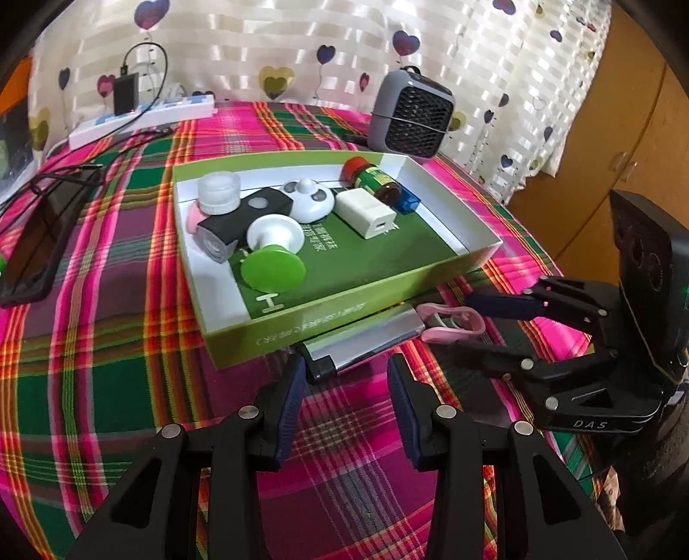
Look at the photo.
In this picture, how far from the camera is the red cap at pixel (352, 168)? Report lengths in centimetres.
22.7
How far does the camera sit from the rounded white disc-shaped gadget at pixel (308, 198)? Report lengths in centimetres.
18.3
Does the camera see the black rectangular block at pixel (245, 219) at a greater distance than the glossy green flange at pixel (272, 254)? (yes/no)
yes
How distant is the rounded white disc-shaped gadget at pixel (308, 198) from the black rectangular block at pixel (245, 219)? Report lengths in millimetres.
56
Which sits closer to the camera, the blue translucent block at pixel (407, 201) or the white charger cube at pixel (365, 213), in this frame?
white charger cube
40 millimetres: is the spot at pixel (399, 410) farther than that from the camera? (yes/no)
yes
